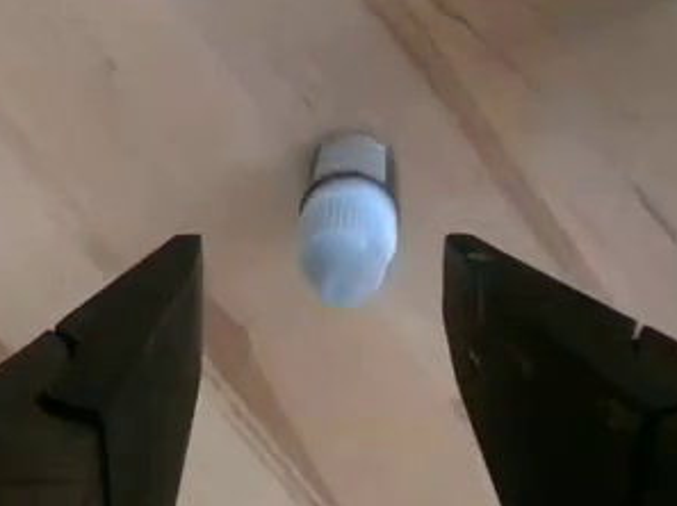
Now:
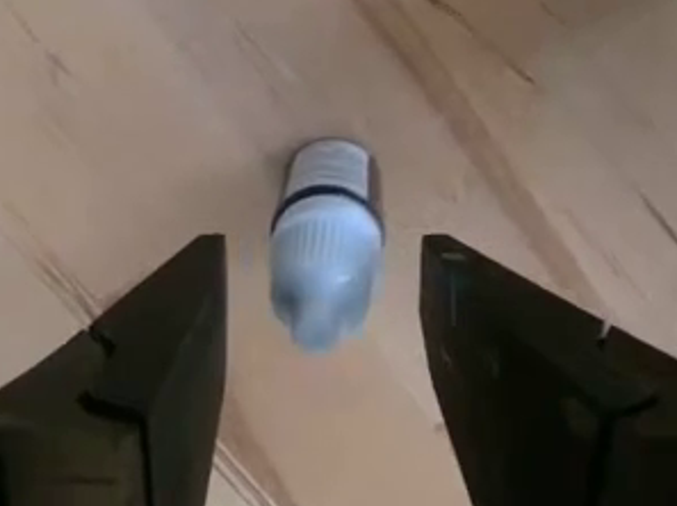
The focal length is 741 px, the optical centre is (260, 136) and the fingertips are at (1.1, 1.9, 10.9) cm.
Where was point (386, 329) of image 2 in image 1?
[404, 310]
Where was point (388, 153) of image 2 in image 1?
[404, 146]
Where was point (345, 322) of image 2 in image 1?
[364, 284]
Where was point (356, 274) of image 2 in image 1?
[374, 244]
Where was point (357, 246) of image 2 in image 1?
[374, 220]
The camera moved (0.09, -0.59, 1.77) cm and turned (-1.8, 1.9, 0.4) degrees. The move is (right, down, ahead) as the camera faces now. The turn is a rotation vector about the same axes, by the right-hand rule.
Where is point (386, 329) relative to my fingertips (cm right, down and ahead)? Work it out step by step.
Same point in image 1: (404, 310)
Lens distortion: small
Without the rotation = (404, 310) rotated by (1.8, -1.9, -0.4) degrees = (379, 284)
Disparity in y = 284 − 329 = -45 px
Pixels from centre = 284 − 136 = 148 px
Depth = (focal length × move down − pixels from centre × move ahead) / disparity = (741 × (-0.59) − 148 × 1.77) / (-45) = (-437.19 − 261.96) / (-45) = -699.15 / (-45) = 15.5 cm
Right of the camera = (x − centre x) × depth / focal length = (386 − 260) × 15.5 / 741 = 2.6 cm
Down from the camera = (y − centre y) × depth / focal length = (329 − 136) × 15.5 / 741 = 4.0 cm
From the fingertips = (right, down, depth) − fingertips = (2.6, 4.0, 15.5) − (1.1, 1.9, 10.9) = (1.5, 2.1, 4.6) cm
Between the fingers? no
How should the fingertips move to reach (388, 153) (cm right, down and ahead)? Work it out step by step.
Same point in image 1: (404, 146)
Lens distortion: small
Without the rotation = (404, 146) rotated by (1.8, -1.9, -0.4) degrees = (379, 122)
Disparity in y = 122 − 153 = -31 px
Pixels from centre = 122 − 136 = -14 px
Depth = (focal length × move down − pixels from centre × move ahead) / disparity = (741 × (-0.59) − (-14) × 1.77) / (-31) = (-437.19 − (-24.78)) / (-31) = -412.41 / (-31) = 13.3 cm
Right of the camera = (x − centre x) × depth / focal length = (388 − 260) × 13.3 / 741 = 2.3 cm
Down from the camera = (y − centre y) × depth / focal length = (153 − 136) × 13.3 / 741 = 0.3 cm
From the fingertips = (right, down, depth) − fingertips = (2.3, 0.3, 13.3) − (1.1, 1.9, 10.9) = (1.2, -1.6, 2.4) cm
Between the fingers? no
